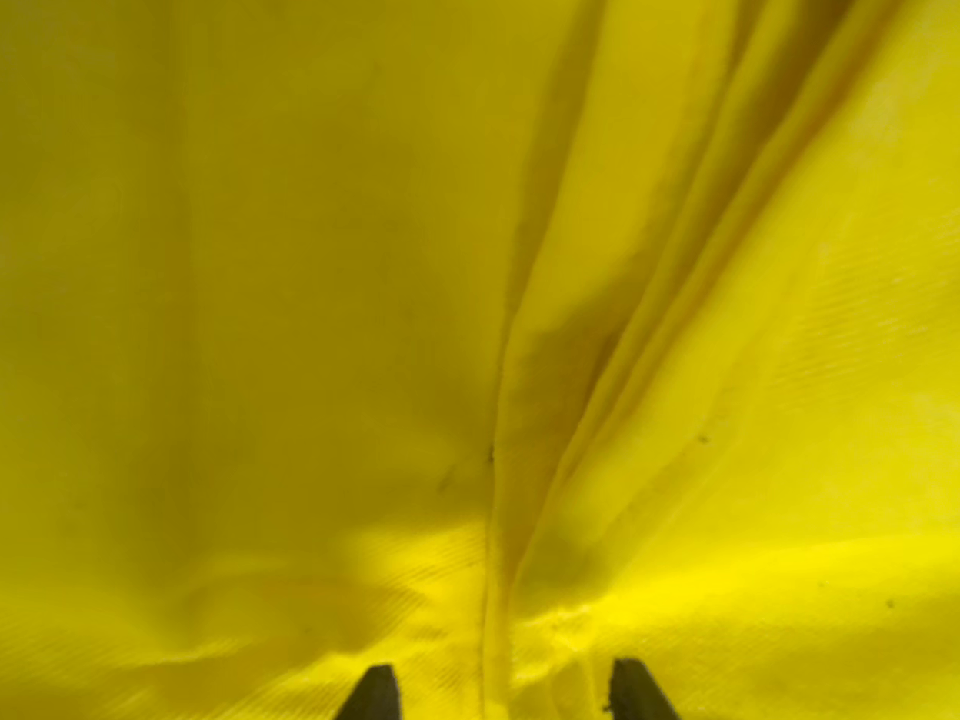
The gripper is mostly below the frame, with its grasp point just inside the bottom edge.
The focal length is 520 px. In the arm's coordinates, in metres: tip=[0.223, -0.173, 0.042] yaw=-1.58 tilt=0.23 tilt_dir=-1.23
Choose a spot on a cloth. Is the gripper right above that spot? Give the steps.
Cloth: pixel (497, 317)
Spot straight below the gripper: (465, 592)
Error right in the picture ≈ 0.007 m
Error up in the picture ≈ 0.059 m
Picture right, in the arm's axes = (cos(yaw), sin(yaw)) = (cos(-1.58), sin(-1.58)) = (-0.009, -1.000)
Picture up, in the arm's axes = (-sin(yaw), cos(yaw)) = (1.000, -0.009)
Move = error right × picture right + error up × picture up = 0.007 × (-0.009, -1.000) + 0.059 × (1.000, -0.009) = (0.059, -0.008) m
New position = tip + move = (0.223, -0.173) + (0.059, -0.008) = (0.282, -0.181) m
Length of the move = √(0.059² + (-0.008)²) = 0.060 m
Lined up (within 0.02 m)? 0.060 ≥ 0.02, so no
